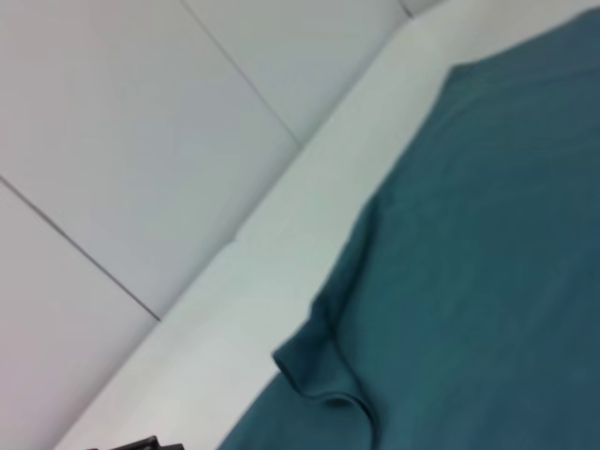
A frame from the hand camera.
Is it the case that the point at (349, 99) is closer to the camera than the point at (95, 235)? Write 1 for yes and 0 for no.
0
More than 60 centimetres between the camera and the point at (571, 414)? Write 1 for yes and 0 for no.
0
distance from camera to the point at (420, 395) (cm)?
36.9 centimetres or so.
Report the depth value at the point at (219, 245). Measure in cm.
The camera is 89.7 centimetres from the point at (219, 245).
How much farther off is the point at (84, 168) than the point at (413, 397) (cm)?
41.4 centimetres farther.
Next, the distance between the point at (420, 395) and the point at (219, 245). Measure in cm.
Roughly 57.3 centimetres.
